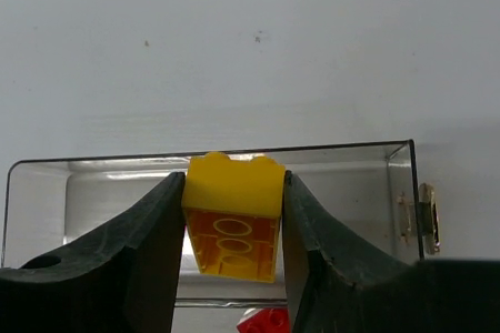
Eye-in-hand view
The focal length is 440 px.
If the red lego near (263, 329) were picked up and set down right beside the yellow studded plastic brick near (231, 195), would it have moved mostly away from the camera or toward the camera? toward the camera
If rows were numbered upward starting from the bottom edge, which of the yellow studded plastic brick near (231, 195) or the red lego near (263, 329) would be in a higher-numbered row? the yellow studded plastic brick
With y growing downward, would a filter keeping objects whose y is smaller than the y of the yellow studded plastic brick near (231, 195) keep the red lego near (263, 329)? no
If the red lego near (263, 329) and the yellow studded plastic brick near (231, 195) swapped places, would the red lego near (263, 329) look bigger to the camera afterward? yes
